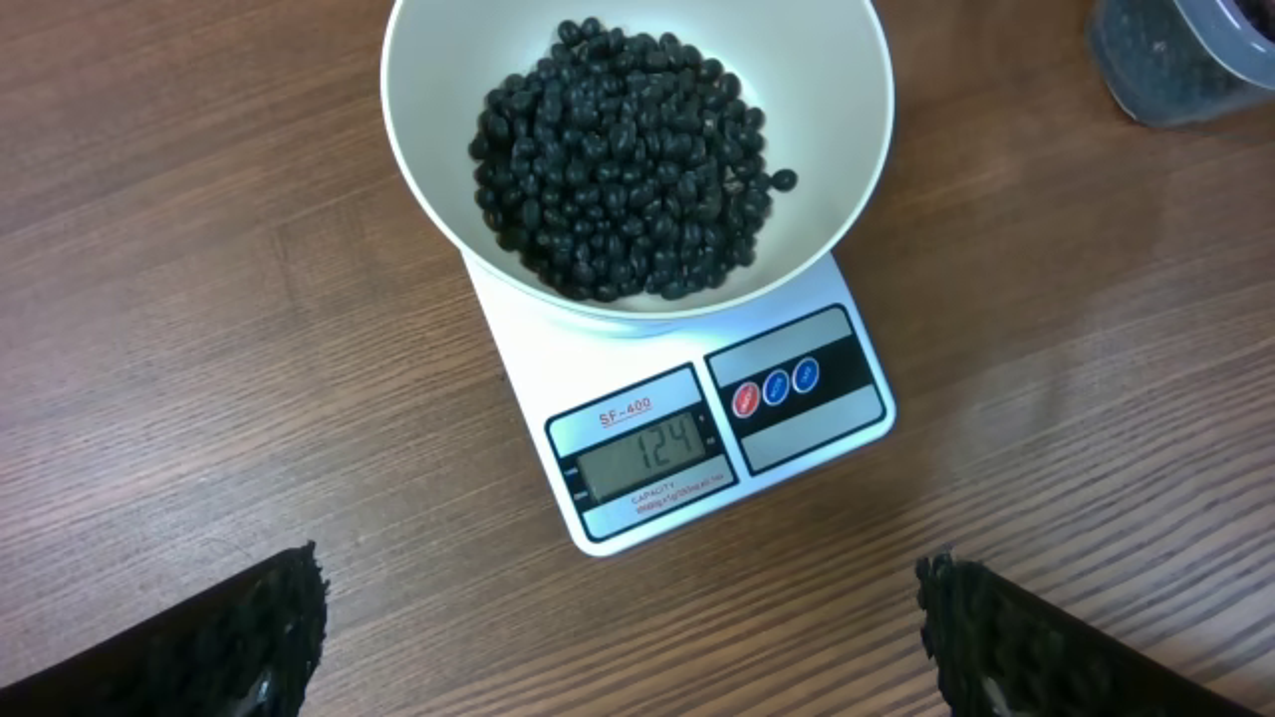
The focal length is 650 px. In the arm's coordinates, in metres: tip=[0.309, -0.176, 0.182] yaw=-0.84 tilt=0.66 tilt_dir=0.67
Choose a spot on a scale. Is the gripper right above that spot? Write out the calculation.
Scale: at (688, 415)
Spot straight below the gripper: (618, 528)
Offset right in the image ≈ 0.029 m
Offset up in the image ≈ 0.048 m
Image right, in the arm's axes = (cos(yaw), sin(yaw)) = (cos(-0.84), sin(-0.84)) = (0.667, -0.745)
Image up, in the arm's axes = (-sin(yaw), cos(yaw)) = (0.745, 0.667)
Move = offset right × image right + offset up × image up = 0.029 × (0.667, -0.745) + 0.048 × (0.745, 0.667) = (0.055, 0.010) m
New position = tip + move = (0.309, -0.176) + (0.055, 0.010) = (0.364, -0.166) m
Distance to move = √(0.055² + 0.010²) = 0.056 m
Lined up (within 0.02 m)? 0.056 ≥ 0.02, so no
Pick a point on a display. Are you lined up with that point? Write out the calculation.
Display: at (662, 449)
Spot straight below the gripper: (618, 528)
Offset right in the image ≈ 0.018 m
Offset up in the image ≈ 0.034 m
Image right, in the arm's axes = (cos(yaw), sin(yaw)) = (cos(-0.84), sin(-0.84)) = (0.667, -0.745)
Image up, in the arm's axes = (-sin(yaw), cos(yaw)) = (0.745, 0.667)
Move = offset right × image right + offset up × image up = 0.018 × (0.667, -0.745) + 0.034 × (0.745, 0.667) = (0.037, 0.009) m
New position = tip + move = (0.309, -0.176) + (0.037, 0.009) = (0.346, -0.167) m
Distance to move = √(0.037² + 0.009²) = 0.038 m
Lined up (within 0.02 m)? 0.038 ≥ 0.02, so no
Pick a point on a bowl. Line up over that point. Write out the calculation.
Bowl: at (803, 48)
Spot straight below the gripper: (618, 528)
Offset right in the image ≈ 0.069 m
Offset up in the image ≈ 0.184 m
Image right, in the arm's axes = (cos(yaw), sin(yaw)) = (cos(-0.84), sin(-0.84)) = (0.667, -0.745)
Image up, in the arm's axes = (-sin(yaw), cos(yaw)) = (0.745, 0.667)
Move = offset right × image right + offset up × image up = 0.069 × (0.667, -0.745) + 0.184 × (0.745, 0.667) = (0.183, 0.071) m
New position = tip + move = (0.309, -0.176) + (0.183, 0.071) = (0.492, -0.105) m
Distance to move = √(0.183² + 0.071²) = 0.196 m
Already lined up (within 0.02 m)? 0.196 ≥ 0.02, so no
